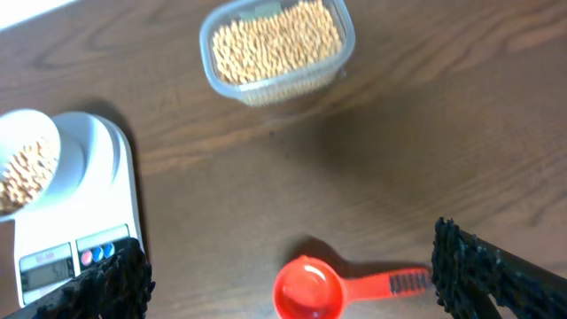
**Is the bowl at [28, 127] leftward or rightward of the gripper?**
left

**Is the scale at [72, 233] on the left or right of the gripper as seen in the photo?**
left

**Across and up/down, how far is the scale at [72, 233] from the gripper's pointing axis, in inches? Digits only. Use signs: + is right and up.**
[-9.5, -5.7]

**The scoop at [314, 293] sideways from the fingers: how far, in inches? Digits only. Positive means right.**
1.3

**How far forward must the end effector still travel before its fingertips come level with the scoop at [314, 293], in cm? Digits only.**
13.0

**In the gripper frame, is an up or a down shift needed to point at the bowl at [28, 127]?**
down

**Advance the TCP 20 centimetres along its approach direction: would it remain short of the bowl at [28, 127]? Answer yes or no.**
yes

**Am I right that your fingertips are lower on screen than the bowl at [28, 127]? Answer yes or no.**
yes

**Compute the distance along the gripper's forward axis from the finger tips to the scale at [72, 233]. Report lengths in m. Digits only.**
0.189

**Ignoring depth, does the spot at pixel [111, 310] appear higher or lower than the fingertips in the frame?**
lower

